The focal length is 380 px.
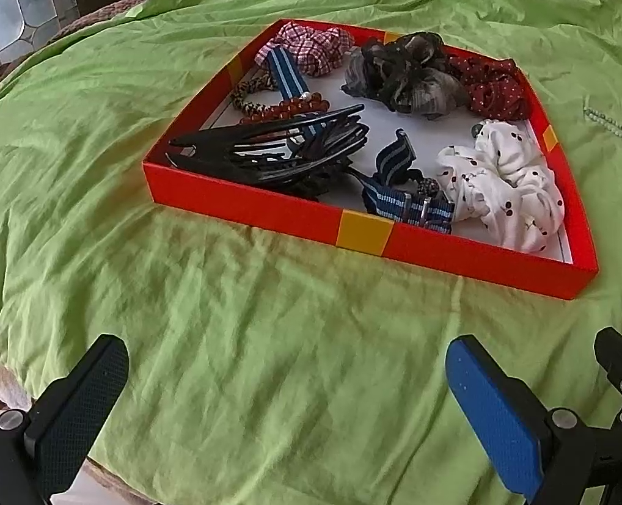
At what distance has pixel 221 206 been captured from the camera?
0.194 metres

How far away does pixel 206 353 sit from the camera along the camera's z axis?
0.155 meters

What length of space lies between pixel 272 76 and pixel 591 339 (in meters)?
0.292

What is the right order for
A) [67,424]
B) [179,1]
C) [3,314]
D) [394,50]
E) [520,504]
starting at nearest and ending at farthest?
[67,424], [520,504], [3,314], [394,50], [179,1]

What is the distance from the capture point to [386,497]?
0.125 meters

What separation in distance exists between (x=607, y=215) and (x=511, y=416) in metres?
0.248

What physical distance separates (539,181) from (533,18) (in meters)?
0.483

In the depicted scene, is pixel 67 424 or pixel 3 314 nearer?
pixel 67 424

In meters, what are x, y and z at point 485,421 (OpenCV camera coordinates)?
(0.045, 0.044, 0.083)

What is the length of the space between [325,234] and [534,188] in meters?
0.128

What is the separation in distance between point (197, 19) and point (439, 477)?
20.19 inches

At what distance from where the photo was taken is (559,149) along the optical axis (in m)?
0.226

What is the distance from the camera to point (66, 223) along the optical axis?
0.181 meters

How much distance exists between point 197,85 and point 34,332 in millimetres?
239

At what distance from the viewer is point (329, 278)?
0.181 m

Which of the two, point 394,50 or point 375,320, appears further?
point 394,50

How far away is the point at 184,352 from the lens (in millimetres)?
154

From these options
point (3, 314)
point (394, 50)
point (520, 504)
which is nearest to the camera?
point (520, 504)

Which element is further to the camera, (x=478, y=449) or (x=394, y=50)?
(x=394, y=50)

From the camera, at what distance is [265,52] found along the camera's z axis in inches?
11.20

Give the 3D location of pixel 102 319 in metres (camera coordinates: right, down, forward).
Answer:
(-0.098, 0.033, 0.157)

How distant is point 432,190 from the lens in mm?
207

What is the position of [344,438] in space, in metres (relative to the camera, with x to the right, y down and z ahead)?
(0.014, 0.075, 0.138)
